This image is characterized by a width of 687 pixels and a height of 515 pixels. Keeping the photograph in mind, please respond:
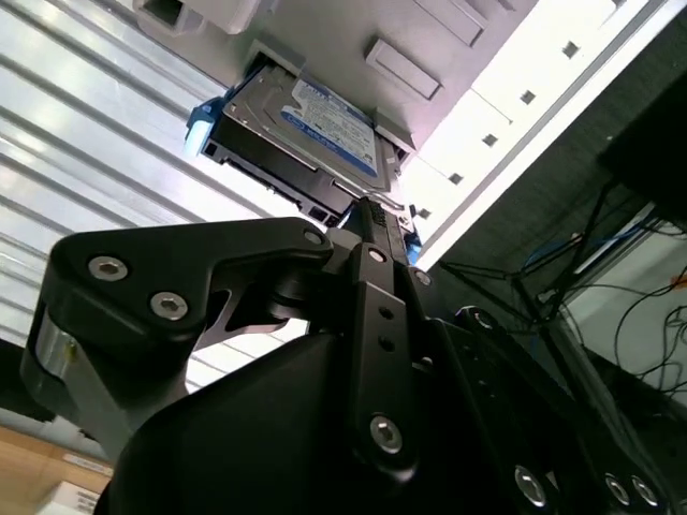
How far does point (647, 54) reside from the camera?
1016 mm

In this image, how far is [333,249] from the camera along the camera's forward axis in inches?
4.63

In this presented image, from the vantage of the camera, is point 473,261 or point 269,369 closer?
point 269,369

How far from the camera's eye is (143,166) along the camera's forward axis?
0.35 m

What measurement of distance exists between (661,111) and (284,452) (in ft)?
4.39

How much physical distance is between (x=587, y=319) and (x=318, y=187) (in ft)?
4.58

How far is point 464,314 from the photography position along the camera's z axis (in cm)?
11.8

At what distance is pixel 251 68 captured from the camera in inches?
10.43

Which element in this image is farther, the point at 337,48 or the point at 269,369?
the point at 337,48

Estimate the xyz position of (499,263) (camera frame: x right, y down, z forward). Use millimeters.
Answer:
(503, 27, 1354)

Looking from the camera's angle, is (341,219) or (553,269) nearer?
(341,219)

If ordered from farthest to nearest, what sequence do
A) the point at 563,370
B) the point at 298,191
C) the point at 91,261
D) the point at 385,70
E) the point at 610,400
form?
the point at 610,400 → the point at 563,370 → the point at 385,70 → the point at 298,191 → the point at 91,261

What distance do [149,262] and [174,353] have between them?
1.9cm

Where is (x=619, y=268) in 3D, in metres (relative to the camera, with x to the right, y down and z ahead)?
(0.800, 0.040, 1.213)

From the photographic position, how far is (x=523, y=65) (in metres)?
0.30

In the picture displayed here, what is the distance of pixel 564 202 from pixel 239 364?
111.7cm

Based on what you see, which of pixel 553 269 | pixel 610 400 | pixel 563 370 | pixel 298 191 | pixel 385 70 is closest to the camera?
pixel 298 191

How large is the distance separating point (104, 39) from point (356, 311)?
1.032ft

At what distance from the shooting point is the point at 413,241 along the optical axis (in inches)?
7.84

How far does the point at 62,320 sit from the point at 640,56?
1319mm

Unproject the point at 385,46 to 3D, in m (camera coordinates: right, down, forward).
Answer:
(0.029, -0.139, 0.282)

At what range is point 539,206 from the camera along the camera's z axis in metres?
1.25

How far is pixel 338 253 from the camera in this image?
125 millimetres
